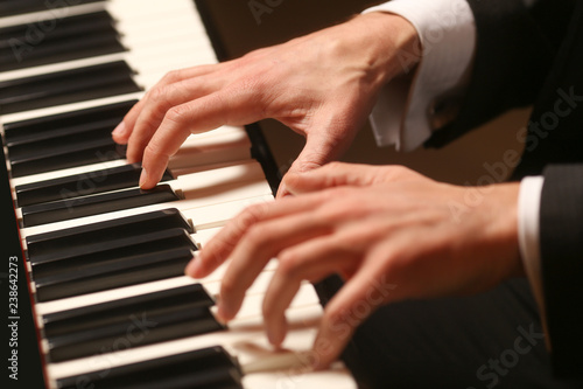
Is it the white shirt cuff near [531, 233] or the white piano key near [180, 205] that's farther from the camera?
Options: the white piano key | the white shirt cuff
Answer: the white piano key
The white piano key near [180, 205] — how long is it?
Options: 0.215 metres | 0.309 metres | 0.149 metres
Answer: 0.149 metres
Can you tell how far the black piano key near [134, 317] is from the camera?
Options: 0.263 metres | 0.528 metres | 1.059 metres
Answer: 0.528 metres
